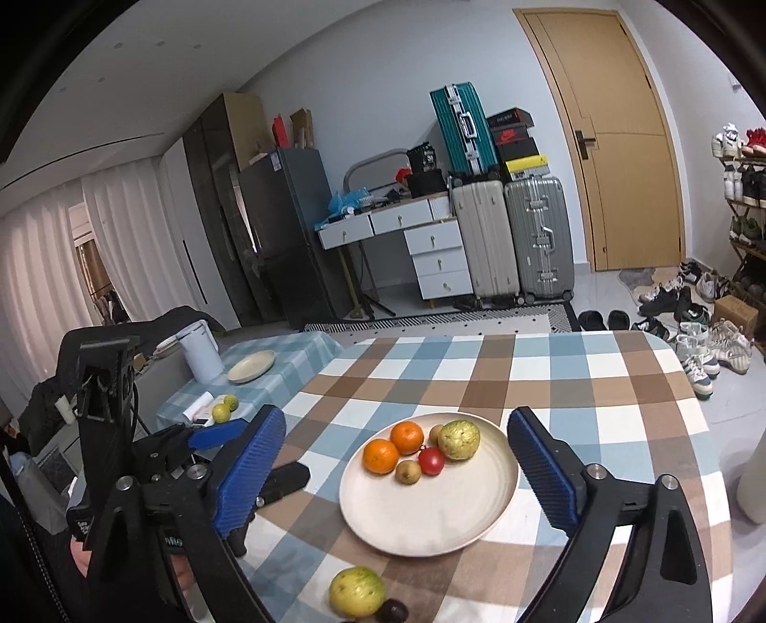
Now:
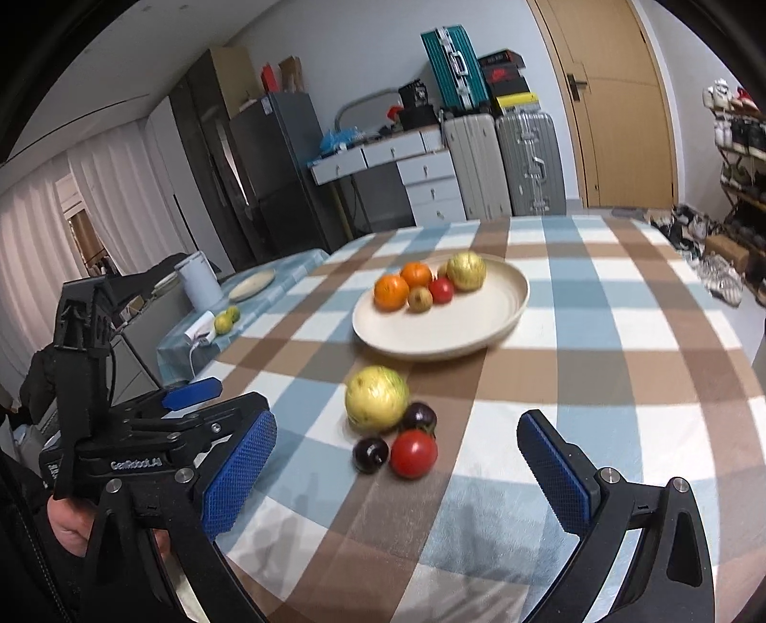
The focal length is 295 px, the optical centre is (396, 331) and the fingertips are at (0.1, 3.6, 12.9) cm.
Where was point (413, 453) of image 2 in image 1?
out of view
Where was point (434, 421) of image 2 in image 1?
[406, 616]
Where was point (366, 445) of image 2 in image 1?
out of view
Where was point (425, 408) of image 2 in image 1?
[400, 604]
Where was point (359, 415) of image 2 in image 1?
[339, 611]
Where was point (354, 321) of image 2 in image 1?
[342, 490]
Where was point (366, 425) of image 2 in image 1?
[347, 614]
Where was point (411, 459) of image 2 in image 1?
out of view
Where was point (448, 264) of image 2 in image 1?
[440, 433]
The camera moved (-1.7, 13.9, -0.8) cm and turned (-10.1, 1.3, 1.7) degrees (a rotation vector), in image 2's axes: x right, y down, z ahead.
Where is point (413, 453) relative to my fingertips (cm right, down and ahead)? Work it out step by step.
In image 1: out of view, so can't triangulate
Depth by eye ≈ 17.2 cm
Right of the camera ≈ 1.1 cm
Down from the camera ≈ 7.5 cm
Offset = (right, down, depth) - fingertips = (1.1, 7.5, 17.2) - (0.1, 3.6, 12.9) = (1.0, 3.9, 4.3) cm
Between the fingers? no
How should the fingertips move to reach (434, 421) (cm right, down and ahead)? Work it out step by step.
In image 1: (406, 616)
Lens distortion: too large to triangulate
Depth by eye ≈ 20.2 cm
Right of the camera ≈ 2.7 cm
Down from the camera ≈ 6.3 cm
Offset = (right, down, depth) - fingertips = (2.7, 6.3, 20.2) - (0.1, 3.6, 12.9) = (2.6, 2.7, 7.3) cm
Between the fingers? no
